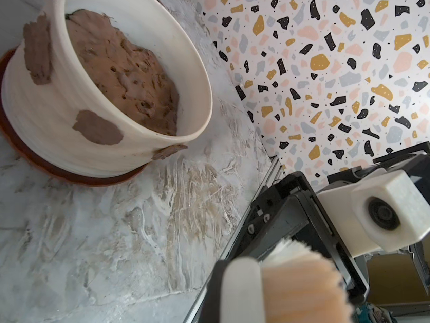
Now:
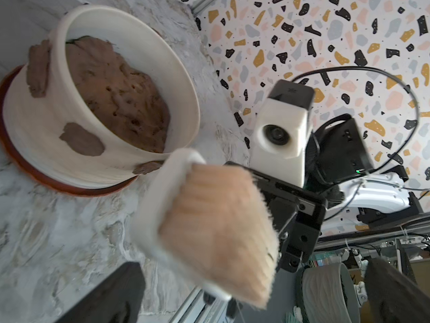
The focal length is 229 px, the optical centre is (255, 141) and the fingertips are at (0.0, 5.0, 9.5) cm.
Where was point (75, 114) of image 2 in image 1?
[87, 100]
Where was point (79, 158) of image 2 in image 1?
[95, 148]
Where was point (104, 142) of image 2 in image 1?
[122, 129]
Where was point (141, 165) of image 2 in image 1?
[160, 151]
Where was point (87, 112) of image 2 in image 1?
[100, 97]
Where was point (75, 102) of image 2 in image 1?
[86, 87]
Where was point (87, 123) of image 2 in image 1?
[102, 110]
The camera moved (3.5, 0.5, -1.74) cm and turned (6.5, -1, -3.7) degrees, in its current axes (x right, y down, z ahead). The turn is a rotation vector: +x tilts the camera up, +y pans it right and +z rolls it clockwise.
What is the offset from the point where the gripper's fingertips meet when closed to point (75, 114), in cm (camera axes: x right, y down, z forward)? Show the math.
Match in image 1: (87, 100)
Lens distortion: small
Without the rotation = (87, 100) rotated by (-6.5, 1, 3.7) degrees = (98, 116)
Parallax in x = 98 − 75 = 23 px
Pixels from centre = 98 − 255 = -157 px
Depth = (focal length × move right − pixels from centre × move ahead) / parallax = (229 × 3.5 − (-157) × (-1.74)) / 23 = (801.5 − 273.18) / 23 = 528.32 / 23 = 23.0 cm
Right of the camera = (x − centre x) × depth / focal length = (75 − 255) × 23.0 / 229 = -18.1 cm
Down from the camera = (y − centre y) × depth / focal length = (114 − 141) × 23.0 / 229 = -2.7 cm
From the fingertips = (right, down, depth) − fingertips = (-18.1, -2.7, 23.0) − (0.0, 5.0, 9.5) = (-18.1, -7.7, 13.5) cm
Is that point where the fingertips would close? no
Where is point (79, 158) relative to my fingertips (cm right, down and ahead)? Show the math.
Match in image 1: (95, 148)
Lens distortion: small
Without the rotation = (95, 148) rotated by (-6.5, 1, 3.7) degrees = (99, 164)
Parallax in x = 99 − 79 = 20 px
Pixels from centre = 99 − 255 = -156 px
Depth = (focal length × move right − pixels from centre × move ahead) / parallax = (229 × 3.5 − (-156) × (-1.74)) / 20 = (801.5 − 271.44) / 20 = 530.06 / 20 = 26.5 cm
Right of the camera ≈ -20.4 cm
Down from the camera ≈ 1.7 cm
From the fingertips = (right, down, depth) − fingertips = (-20.4, 1.7, 26.5) − (0.0, 5.0, 9.5) = (-20.4, -3.3, 17.0) cm
Is that point where the fingertips would close? no
